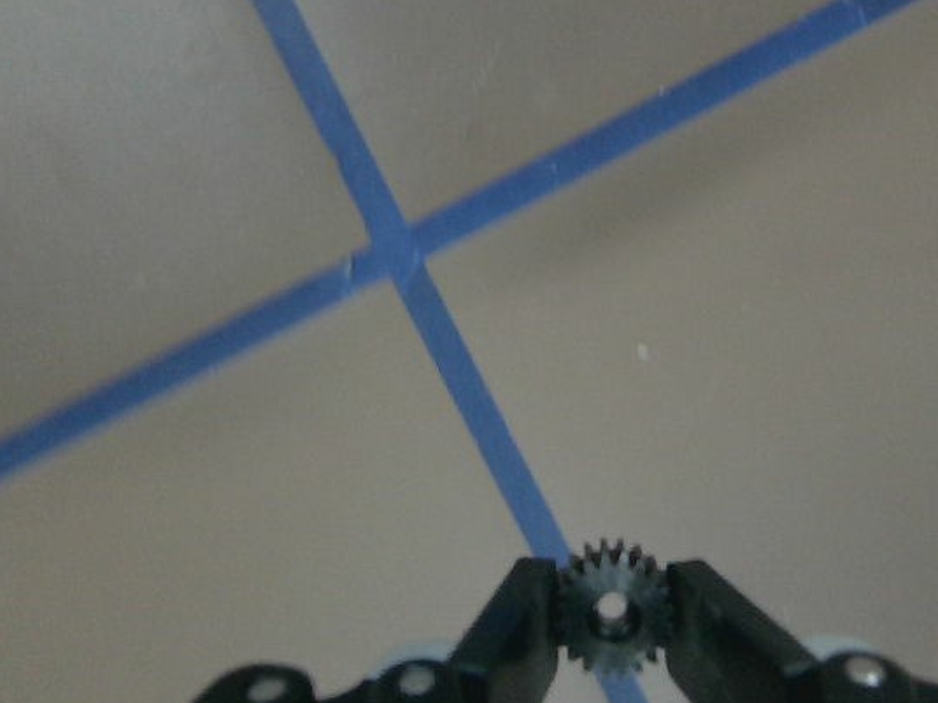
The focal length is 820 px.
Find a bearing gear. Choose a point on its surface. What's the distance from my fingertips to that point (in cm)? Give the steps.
Where the fingertips would meet: at (608, 600), depth ~ 16.0 cm
Bearing gear: at (612, 621), depth ~ 13.5 cm
Ahead = object depth - fingertip depth = 13.5 - 16.0 = -2.5 cm
Right of the fingertips ~ -0.1 cm
Down from the fingertips ~ -0.5 cm
Total distance = sqrt(ahead**2 + right**2 + down**2) = sqrt((-2.5)**2 + (-0.1)**2 + (-0.5)**2) = 2.6 cm
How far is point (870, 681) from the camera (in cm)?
10.3
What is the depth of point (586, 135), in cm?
22.1
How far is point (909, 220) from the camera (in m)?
0.222
